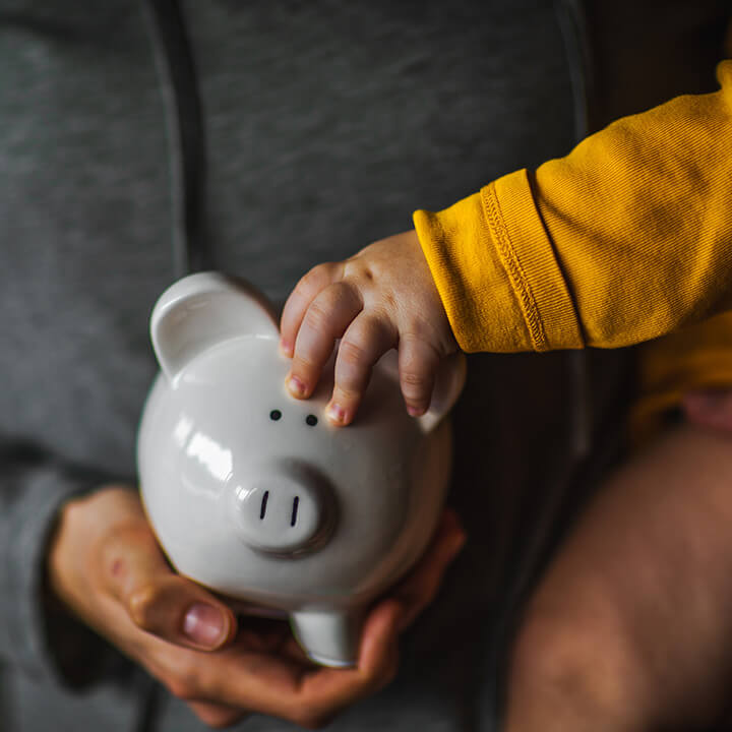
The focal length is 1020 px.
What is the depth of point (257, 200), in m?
0.482
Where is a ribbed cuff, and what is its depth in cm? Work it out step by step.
Location: (499, 271)
Edge pixels: (463, 200), (540, 349)
Span in pixels = √((540 - 463)² + (349 - 200)²) = 168 px
Real span ≈ 6.1 cm
Distance from the camera = focal length · real span / span in pixels = 1020 · 6.1 / 168 = 37.0 cm
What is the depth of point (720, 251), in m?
0.380
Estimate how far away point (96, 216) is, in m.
0.500
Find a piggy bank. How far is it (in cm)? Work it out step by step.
Location: (284, 468)
Edge pixels: (156, 306), (381, 590)
Span in pixels = √((381 - 156)² + (590 - 306)²) = 362 px
Real span ≈ 13.7 cm
Distance from the camera = focal length · real span / span in pixels = 1020 · 13.7 / 362 = 38.6 cm
